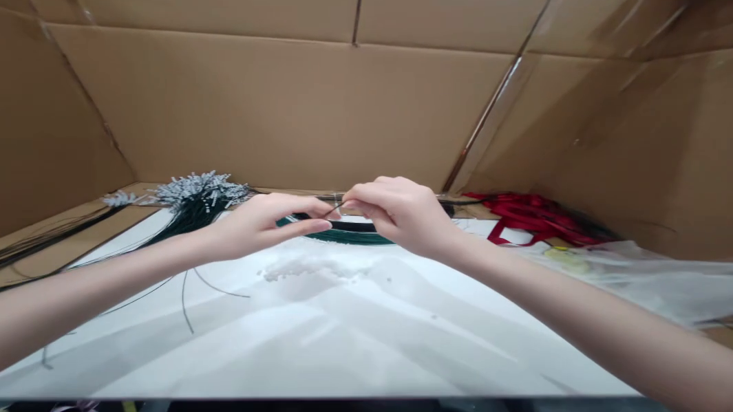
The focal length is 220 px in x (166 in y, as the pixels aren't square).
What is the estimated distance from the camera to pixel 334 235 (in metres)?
0.45

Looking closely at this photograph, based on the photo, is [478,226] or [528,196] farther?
[528,196]

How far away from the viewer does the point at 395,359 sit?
239 mm

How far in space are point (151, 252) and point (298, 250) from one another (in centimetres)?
25.1

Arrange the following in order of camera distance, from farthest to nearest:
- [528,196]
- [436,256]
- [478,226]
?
[528,196] > [478,226] > [436,256]

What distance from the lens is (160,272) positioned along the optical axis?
0.458ft

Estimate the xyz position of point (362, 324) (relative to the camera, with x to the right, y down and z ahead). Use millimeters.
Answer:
(-5, 198, 267)

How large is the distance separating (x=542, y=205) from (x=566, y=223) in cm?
10.7

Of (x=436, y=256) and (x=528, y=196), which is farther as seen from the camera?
(x=528, y=196)

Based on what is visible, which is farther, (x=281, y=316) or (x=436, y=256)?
(x=281, y=316)

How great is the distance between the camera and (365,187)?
19.0 cm

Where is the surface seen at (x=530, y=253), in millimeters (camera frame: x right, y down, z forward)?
(303, 122, 478)

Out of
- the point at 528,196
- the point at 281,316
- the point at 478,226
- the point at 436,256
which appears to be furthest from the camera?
the point at 528,196

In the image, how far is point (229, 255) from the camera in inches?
6.21

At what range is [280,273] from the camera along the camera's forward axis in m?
0.32

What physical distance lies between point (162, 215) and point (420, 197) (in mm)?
553

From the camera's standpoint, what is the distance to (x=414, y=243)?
0.632ft

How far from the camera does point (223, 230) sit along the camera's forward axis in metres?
0.16

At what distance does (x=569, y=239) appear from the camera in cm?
57.5

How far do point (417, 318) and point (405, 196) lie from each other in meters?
0.24

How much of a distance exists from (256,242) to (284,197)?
5.8 cm

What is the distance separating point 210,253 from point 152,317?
194mm

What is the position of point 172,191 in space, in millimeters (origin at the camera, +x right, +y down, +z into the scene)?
(-463, -50, 444)
